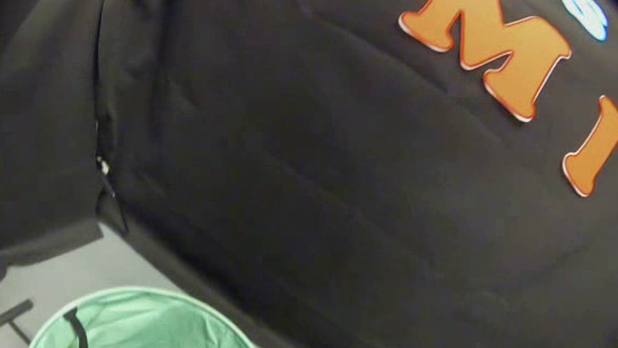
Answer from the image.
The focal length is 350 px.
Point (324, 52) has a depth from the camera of 66.4 cm.
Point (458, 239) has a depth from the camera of 71.3 cm.
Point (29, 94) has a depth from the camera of 58.1 cm.
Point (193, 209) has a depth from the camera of 86.8 cm.
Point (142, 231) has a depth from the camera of 94.3 cm.
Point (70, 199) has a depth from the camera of 79.8 cm.
